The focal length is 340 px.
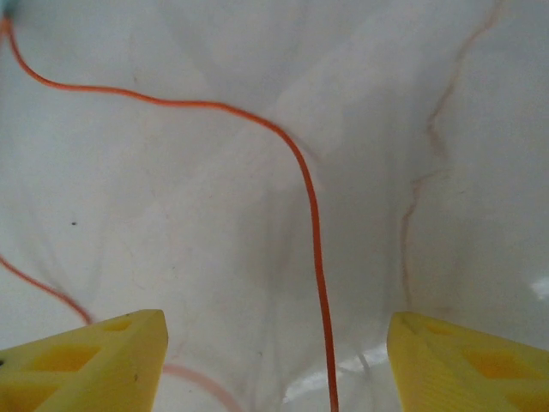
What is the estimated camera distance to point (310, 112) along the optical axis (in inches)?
3.66

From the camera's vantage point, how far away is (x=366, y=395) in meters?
0.106

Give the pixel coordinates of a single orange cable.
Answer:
(315, 222)

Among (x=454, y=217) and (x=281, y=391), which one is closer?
(x=454, y=217)

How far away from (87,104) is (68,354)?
8.3 centimetres

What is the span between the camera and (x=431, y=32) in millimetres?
80

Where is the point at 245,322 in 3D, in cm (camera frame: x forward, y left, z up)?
(11.4, 0.9, -3.9)

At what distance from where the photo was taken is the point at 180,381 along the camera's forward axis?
0.130 meters

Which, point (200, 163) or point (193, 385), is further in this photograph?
point (193, 385)

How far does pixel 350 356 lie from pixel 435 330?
1.35 inches

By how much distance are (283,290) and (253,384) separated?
0.131 ft

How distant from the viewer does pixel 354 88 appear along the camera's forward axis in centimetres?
8.8

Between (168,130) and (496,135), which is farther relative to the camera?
(168,130)

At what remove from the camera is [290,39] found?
0.091 metres

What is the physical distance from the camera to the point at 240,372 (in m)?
0.120

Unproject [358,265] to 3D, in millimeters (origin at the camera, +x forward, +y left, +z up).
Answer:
(98, -25, -17)

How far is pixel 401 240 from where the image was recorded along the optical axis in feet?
0.304

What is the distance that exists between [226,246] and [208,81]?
5.2 cm
